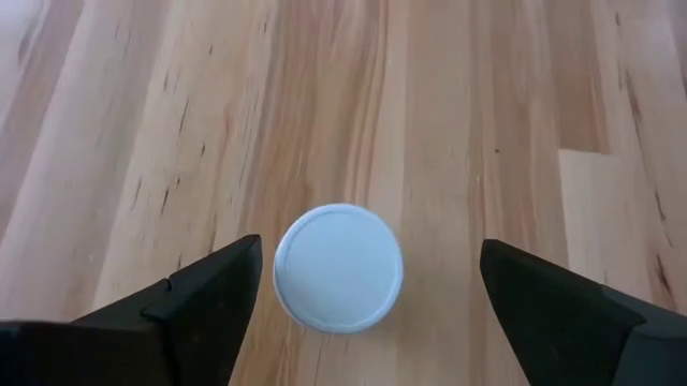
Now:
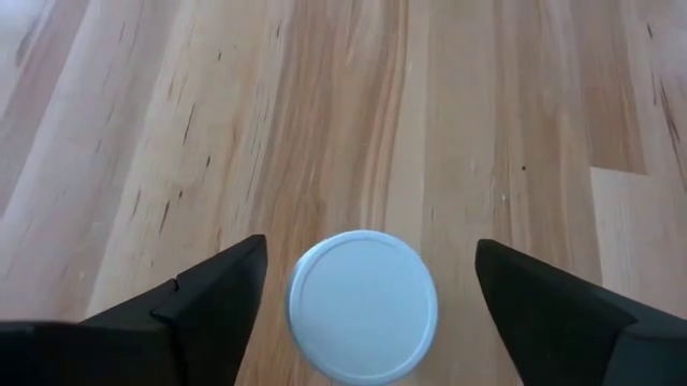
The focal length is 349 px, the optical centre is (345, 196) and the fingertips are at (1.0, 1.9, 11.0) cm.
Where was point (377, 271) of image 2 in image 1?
[352, 238]
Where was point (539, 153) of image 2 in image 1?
[511, 137]
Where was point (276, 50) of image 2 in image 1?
[264, 45]
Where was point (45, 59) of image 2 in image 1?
[46, 58]
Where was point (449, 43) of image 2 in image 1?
[427, 36]
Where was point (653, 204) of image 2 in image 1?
[615, 181]
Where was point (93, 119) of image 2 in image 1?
[94, 114]
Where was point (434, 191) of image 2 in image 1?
[413, 173]
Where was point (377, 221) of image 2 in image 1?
[360, 202]
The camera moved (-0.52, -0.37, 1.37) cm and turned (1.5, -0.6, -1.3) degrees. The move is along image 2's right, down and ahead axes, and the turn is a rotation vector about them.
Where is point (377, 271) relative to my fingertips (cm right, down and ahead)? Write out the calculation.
Match in image 1: (352, 238)
Lens distortion: small
Without the rotation = (352, 238) rotated by (-1.5, 0.6, 1.3) degrees = (355, 248)
Disparity in y = 248 - 271 = -23 px
Pixels from centre = 248 - 196 = 52 px
Depth = (focal length × move down - pixels from centre × move ahead) / disparity = (349 × (-0.37) - 52 × 1.37) / (-23) = (-129.13 - 71.24) / (-23) = -200.37 / (-23) = 8.7 cm
Right of the camera = (x - centre x) × depth / focal length = (377 - 345) × 8.7 / 349 = 0.8 cm
Down from the camera = (y - centre y) × depth / focal length = (271 - 196) × 8.7 / 349 = 1.9 cm
Offset = (right, down, depth) - fingertips = (0.8, 1.9, 8.7) - (1.0, 1.9, 11.0) = (-0.2, 0.0, -2.3) cm
Is that point where the fingertips would close? yes
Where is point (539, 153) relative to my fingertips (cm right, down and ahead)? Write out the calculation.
Match in image 1: (511, 137)
Lens distortion: small
Without the rotation = (511, 137) rotated by (-1.5, 0.6, 1.3) degrees = (516, 150)
Disparity in x = 516 - 539 = -23 px
Pixels from centre = 516 - 345 = 171 px
Depth = (focal length × move right - pixels from centre × move ahead) / disparity = (349 × (-0.52) - 171 × 1.37) / (-23) = (-181.48 - 234.27) / (-23) = -415.75 / (-23) = 18.1 cm
Right of the camera = (x - centre x) × depth / focal length = (539 - 345) × 18.1 / 349 = 10.1 cm
Down from the camera = (y - centre y) × depth / focal length = (153 - 196) × 18.1 / 349 = -2.2 cm
Offset = (right, down, depth) - fingertips = (10.1, -2.2, 18.1) - (1.0, 1.9, 11.0) = (9.1, -4.1, 7.1) cm
Is that point where the fingertips would close? no
